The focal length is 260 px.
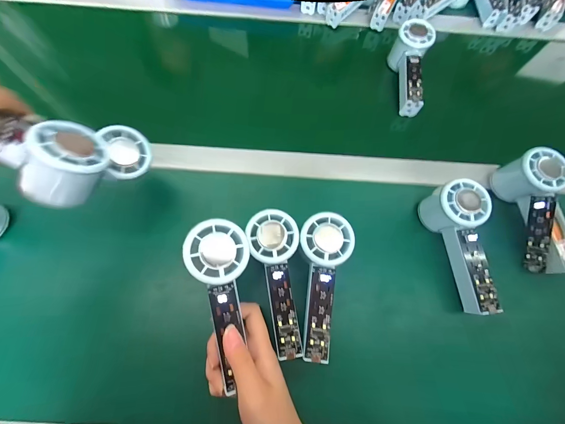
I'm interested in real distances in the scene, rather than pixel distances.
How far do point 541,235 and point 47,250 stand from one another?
64.2 cm

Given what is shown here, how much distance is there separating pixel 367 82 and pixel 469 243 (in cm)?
44.1

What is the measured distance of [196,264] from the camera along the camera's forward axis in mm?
229

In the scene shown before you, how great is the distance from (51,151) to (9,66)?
0.68 meters

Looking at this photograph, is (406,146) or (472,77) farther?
(406,146)

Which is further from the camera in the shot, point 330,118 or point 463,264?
point 330,118

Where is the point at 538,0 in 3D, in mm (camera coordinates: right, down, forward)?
(471, -389, 482)

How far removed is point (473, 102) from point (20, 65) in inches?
51.20

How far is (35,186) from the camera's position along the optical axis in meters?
0.23

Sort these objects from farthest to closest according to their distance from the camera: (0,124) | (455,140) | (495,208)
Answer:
(455,140) → (495,208) → (0,124)

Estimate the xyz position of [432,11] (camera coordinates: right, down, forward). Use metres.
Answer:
(0.277, -0.370, 0.483)

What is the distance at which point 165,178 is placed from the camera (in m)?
0.41

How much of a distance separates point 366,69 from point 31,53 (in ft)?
2.67

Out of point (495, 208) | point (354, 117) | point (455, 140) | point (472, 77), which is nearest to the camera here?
point (495, 208)

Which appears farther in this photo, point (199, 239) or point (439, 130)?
point (439, 130)

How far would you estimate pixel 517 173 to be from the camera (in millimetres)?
332

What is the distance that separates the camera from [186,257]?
226 mm

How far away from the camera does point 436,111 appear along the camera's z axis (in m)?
1.01

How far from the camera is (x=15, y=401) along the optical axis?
314 millimetres

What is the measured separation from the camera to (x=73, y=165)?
0.718 feet

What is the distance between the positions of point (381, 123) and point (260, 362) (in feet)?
1.77

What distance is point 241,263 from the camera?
9.51 inches

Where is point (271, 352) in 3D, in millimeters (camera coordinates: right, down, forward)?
(-11, 136, 253)
